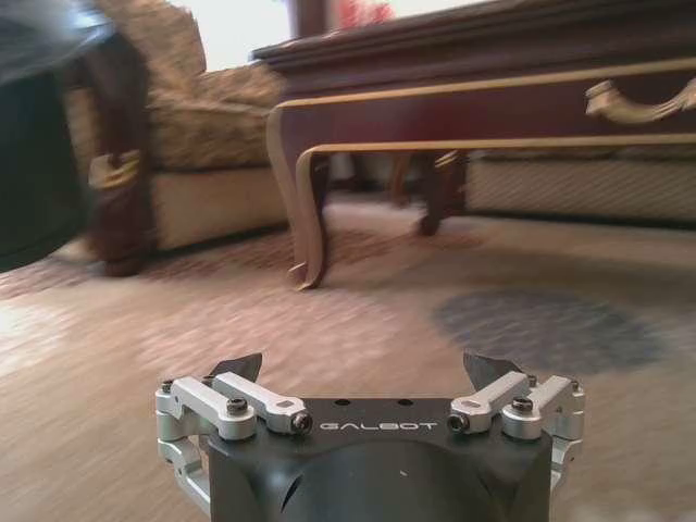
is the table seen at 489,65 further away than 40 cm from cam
Yes.
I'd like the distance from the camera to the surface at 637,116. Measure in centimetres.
Close to 56.4 cm.
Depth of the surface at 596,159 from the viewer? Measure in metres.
Estimated at 1.733 m.
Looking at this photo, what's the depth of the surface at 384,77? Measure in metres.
Looks like 0.732 m.
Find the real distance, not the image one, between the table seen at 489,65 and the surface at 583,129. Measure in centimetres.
Best guess: 16.8 cm.
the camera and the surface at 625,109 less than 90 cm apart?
Yes.
